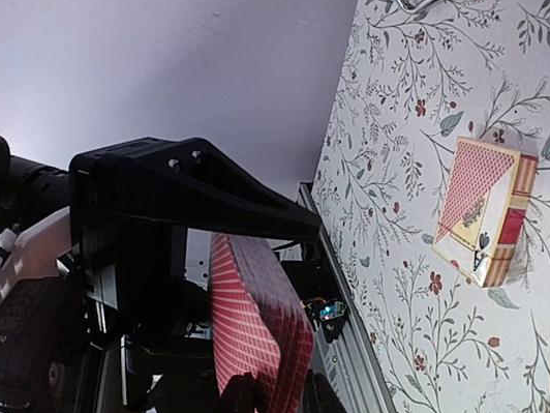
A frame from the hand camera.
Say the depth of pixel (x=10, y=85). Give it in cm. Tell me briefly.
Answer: 49 centimetres from the camera.
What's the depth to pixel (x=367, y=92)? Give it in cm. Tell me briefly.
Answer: Maybe 42 centimetres.
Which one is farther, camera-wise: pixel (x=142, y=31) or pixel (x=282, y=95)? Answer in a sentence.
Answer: Pixel (x=282, y=95) is the farther one.
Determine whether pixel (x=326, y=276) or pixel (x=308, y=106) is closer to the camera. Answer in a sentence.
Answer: Pixel (x=326, y=276) is nearer the lens.
